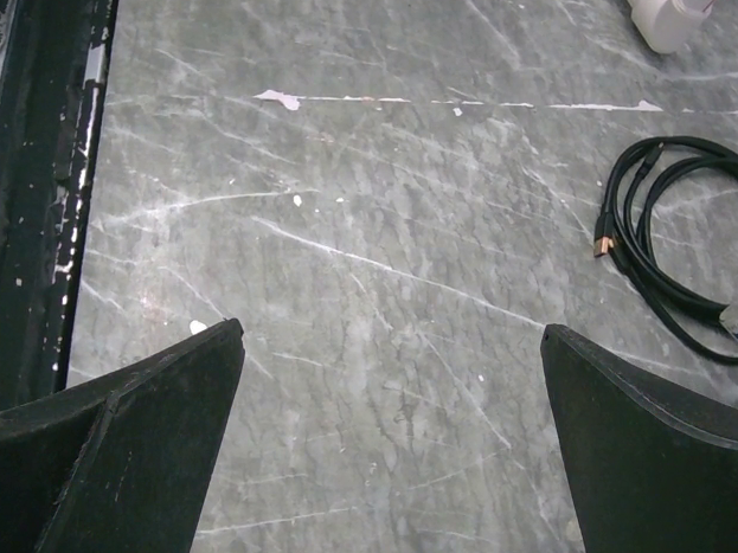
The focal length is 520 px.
Query: i need the depth for point column 472, row 290
Options: 34.8 centimetres | 353.1 centimetres | 75.4 centimetres | 163.2 centimetres
Result: 34.8 centimetres
Query: Distance of point column 306, row 171 relative to point column 723, row 238?
Options: 32.1 centimetres | 49.5 centimetres
Result: 32.1 centimetres
Query: farther from camera: point column 599, row 399 or point column 201, row 121?
Options: point column 599, row 399 | point column 201, row 121
Result: point column 201, row 121
